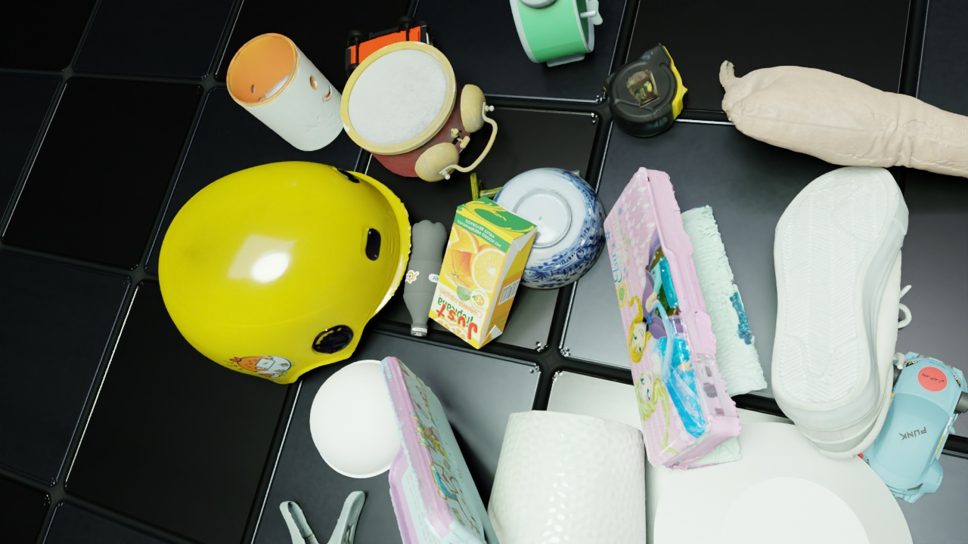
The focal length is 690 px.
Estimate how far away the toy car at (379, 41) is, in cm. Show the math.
Edge pixels: (344, 59), (428, 26)
Actual span parallel to the image plane: about 9.7 cm
Apparent span = sqrt((428 - 344)^2 + (59 - 26)^2) = 90 px
Distance from the camera = focal length * actual span / apparent span = 690 * 9.7 / 90 = 74.4 cm
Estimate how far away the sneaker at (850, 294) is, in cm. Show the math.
Edge pixels: (846, 166), (837, 458)
Actual span parallel to the image plane: about 21.9 cm
Apparent span = sqrt((846 - 837)^2 + (458 - 166)^2) = 292 px
Distance from the camera = focal length * actual span / apparent span = 690 * 21.9 / 292 = 51.7 cm
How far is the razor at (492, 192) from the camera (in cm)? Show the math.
Edge pixels: (470, 179), (580, 176)
Actual span parallel to the image plane: about 10.6 cm
Apparent span = sqrt((580 - 470)^2 + (179 - 176)^2) = 110 px
Distance from the camera = focal length * actual span / apparent span = 690 * 10.6 / 110 = 66.5 cm
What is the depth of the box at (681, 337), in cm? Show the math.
Edge pixels: (641, 168), (699, 465)
Actual span parallel to the image plane: about 23.6 cm
Apparent span = sqrt((699 - 641)^2 + (465 - 168)^2) = 303 px
Distance from the camera = focal length * actual span / apparent span = 690 * 23.6 / 303 = 53.7 cm
